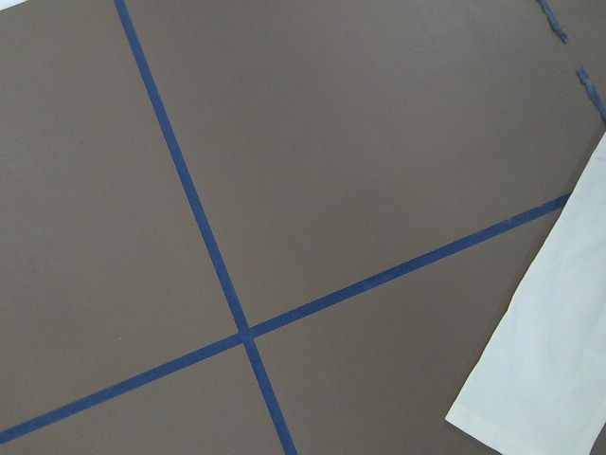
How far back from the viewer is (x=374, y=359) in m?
0.393

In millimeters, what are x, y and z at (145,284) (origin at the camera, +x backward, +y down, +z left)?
(-404, 50, 145)

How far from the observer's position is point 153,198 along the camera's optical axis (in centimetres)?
41.6

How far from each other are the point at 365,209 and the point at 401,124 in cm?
9.2

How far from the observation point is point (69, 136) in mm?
426

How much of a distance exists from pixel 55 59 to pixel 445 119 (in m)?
0.392

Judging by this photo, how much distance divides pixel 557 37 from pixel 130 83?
0.431 meters

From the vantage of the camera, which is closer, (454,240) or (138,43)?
(454,240)

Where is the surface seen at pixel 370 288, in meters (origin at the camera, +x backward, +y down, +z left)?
(-0.403, 0.054, -0.062)

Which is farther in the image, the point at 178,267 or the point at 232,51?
the point at 232,51

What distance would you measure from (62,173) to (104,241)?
7.9 cm

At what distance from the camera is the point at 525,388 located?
1.275 feet

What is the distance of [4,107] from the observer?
1.414 feet

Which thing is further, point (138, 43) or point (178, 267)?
point (138, 43)

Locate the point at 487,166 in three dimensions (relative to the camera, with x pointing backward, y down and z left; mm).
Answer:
(-422, -61, -176)

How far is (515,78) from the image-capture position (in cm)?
43.6

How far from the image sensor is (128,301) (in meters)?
0.401

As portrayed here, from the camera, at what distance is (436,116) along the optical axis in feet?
1.410

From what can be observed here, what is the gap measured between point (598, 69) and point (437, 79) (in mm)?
163

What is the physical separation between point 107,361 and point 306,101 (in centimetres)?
30.3

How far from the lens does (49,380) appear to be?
0.390 metres
